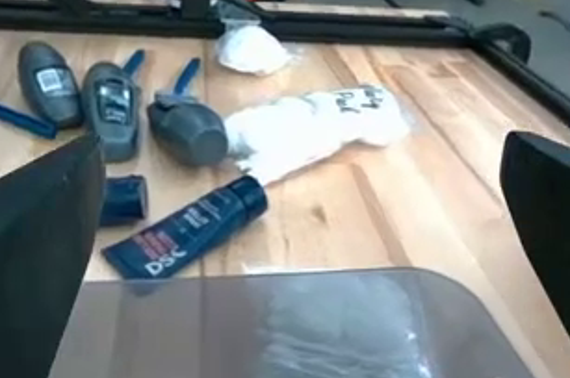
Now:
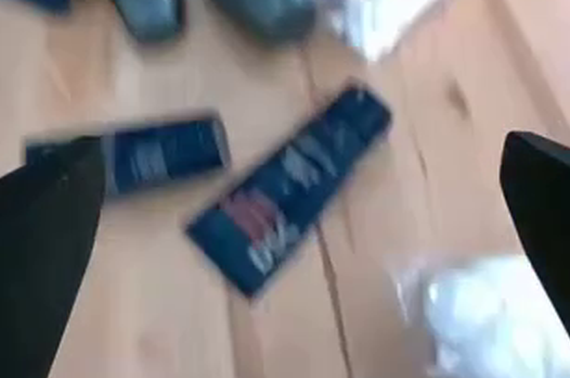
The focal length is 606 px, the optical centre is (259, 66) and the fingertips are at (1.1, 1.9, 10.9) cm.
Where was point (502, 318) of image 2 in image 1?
[320, 293]
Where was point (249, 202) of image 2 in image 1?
[154, 237]
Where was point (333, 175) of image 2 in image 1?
[219, 222]
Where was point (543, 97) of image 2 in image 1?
[380, 220]
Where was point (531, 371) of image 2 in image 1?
[334, 320]
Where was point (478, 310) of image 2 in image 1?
[304, 287]
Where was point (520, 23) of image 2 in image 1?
[372, 183]
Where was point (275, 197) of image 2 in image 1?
[174, 235]
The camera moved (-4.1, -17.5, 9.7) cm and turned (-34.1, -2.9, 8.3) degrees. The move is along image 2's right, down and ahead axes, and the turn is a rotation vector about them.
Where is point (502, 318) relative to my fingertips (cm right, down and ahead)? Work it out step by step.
Same point in image 1: (320, 293)
Lens distortion: small
With the camera's turn undone = (320, 293) rotated by (34.1, 2.9, -8.3) degrees = (354, -92)
Shift in y = -92 - 318 = -410 px
Pixels from centre = -92 - 66 = -158 px
Depth = (focal length × move down - pixels from centre × move ahead) / shift = (606 × (-17.5) - (-158) × 9.7) / (-410) = (-10605 - (-1532.6)) / (-410) = -9072.4 / (-410) = 22.1 cm
Right of the camera = (x - centre x) × depth / focal length = (502 - 259) × 22.1 / 606 = 8.9 cm
Down from the camera = (y - centre y) × depth / focal length = (318 - 66) × 22.1 / 606 = 9.2 cm
From the fingertips = (right, down, depth) - fingertips = (8.9, 9.2, 22.1) - (1.1, 1.9, 10.9) = (7.8, 7.3, 11.2) cm
Between the fingers? no
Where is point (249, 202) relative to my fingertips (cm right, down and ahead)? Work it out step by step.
Same point in image 1: (154, 237)
Lens distortion: small
With the camera's turn undone = (154, 237) rotated by (34.1, 2.9, -8.3) degrees = (184, -122)
Shift in y = -122 - 202 = -324 px
Pixels from centre = -122 - 66 = -188 px
Depth = (focal length × move down - pixels from centre × move ahead) / shift = (606 × (-17.5) - (-188) × 9.7) / (-324) = (-10605 - (-1823.6)) / (-324) = -8781.4 / (-324) = 27.1 cm
Right of the camera = (x - centre x) × depth / focal length = (249 - 259) × 27.1 / 606 = -0.4 cm
Down from the camera = (y - centre y) × depth / focal length = (202 - 66) × 27.1 / 606 = 6.1 cm
From the fingertips = (right, down, depth) - fingertips = (-0.4, 6.1, 27.1) - (1.1, 1.9, 10.9) = (-1.5, 4.2, 16.2) cm
Between the fingers? no
